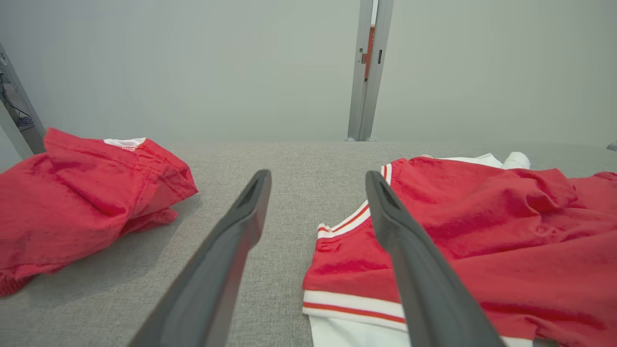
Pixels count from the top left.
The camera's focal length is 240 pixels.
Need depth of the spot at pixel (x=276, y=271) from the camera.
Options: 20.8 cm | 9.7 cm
20.8 cm
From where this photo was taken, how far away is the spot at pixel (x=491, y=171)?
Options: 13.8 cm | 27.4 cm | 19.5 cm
27.4 cm
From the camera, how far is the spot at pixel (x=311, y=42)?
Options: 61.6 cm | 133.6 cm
61.6 cm
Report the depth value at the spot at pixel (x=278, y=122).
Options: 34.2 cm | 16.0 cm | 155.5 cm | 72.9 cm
72.9 cm
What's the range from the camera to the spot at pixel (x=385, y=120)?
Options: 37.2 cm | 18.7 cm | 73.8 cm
73.8 cm
